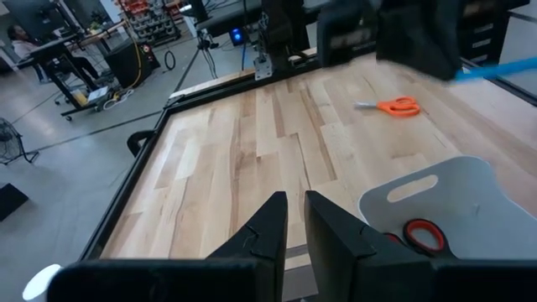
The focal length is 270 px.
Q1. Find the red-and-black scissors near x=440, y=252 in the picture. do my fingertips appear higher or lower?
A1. higher

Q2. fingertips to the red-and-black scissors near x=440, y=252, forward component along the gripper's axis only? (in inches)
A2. 5.3

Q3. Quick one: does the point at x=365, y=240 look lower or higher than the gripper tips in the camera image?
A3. lower

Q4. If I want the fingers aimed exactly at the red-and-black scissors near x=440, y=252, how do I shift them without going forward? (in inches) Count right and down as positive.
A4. 6.6, 5.4

